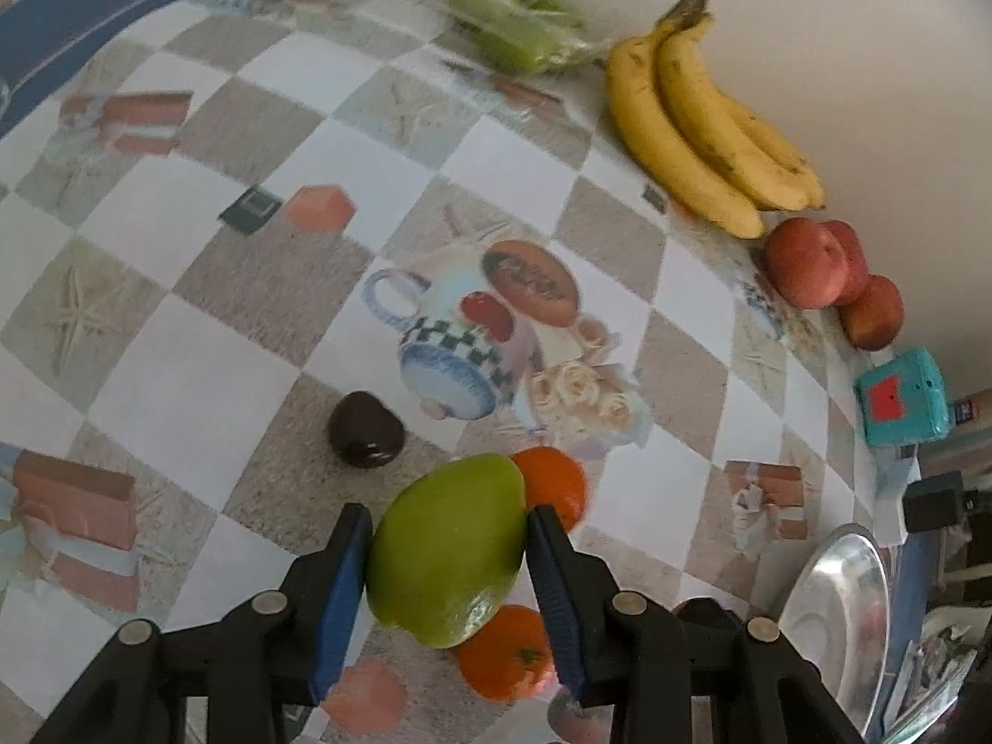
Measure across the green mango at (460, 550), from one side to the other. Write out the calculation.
Actual size: about 3.9 cm
Opposite edges: (374, 536), (521, 561)
Size in pixels = sqrt((521 - 374)^2 + (561 - 536)^2) = 149 px
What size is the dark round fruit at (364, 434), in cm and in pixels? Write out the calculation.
Actual size: about 2.7 cm
Opposite edges: (336, 406), (391, 461)
Size in pixels = sqrt((391 - 336)^2 + (461 - 406)^2) = 78 px
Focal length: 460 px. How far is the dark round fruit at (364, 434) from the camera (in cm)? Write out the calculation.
Distance = focal length * actual size / size in pixels = 460 * 2.7 / 78 = 15.9 cm
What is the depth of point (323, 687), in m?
0.067
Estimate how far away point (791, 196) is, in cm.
25.0
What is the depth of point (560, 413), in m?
0.202
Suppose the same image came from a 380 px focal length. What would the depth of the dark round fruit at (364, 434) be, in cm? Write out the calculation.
Distance = focal length * actual size / size in pixels = 380 * 2.7 / 78 = 13.2 cm
